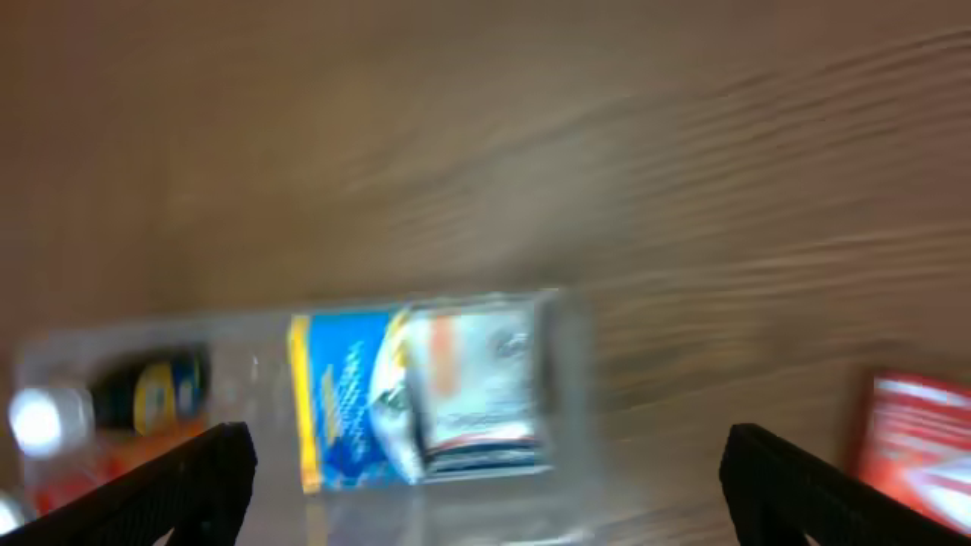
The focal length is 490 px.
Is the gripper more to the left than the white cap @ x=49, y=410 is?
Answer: No.
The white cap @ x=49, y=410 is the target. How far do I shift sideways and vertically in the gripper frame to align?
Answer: 23.8cm left; 10.9cm down.
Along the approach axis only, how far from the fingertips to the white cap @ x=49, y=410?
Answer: 13.8cm.
